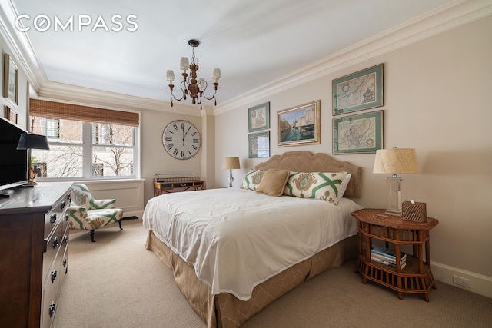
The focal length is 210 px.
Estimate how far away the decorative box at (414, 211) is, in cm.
189.4
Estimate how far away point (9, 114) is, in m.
2.276
